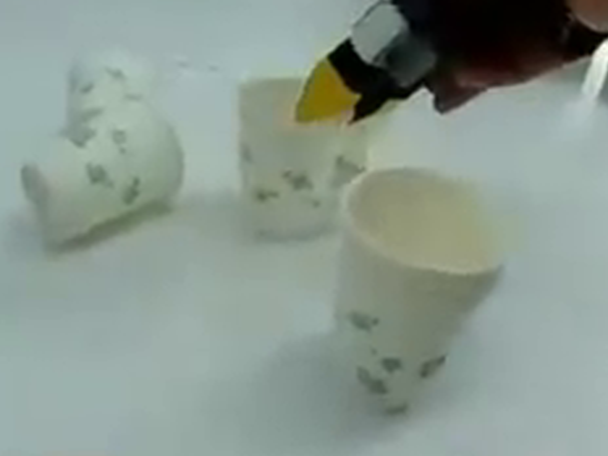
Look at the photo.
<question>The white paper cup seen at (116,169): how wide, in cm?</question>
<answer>6.0 centimeters</answer>
